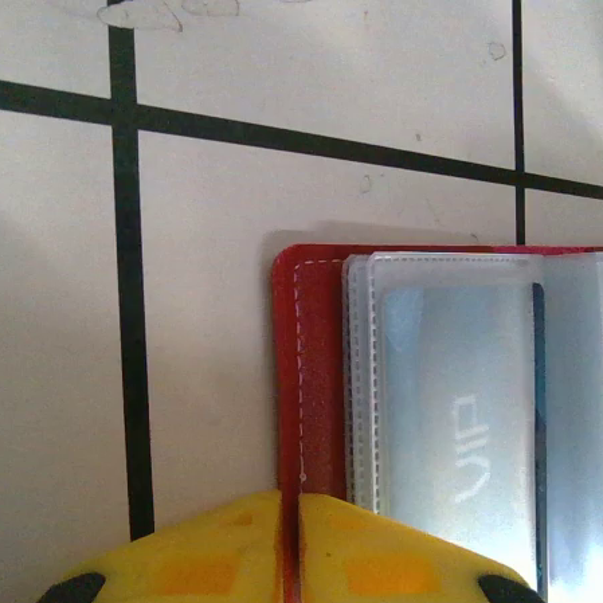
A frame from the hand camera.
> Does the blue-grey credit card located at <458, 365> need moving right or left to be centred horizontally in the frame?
left
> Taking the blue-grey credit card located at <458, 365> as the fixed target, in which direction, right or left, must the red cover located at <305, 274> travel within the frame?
right
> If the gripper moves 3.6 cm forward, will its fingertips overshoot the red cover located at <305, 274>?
yes
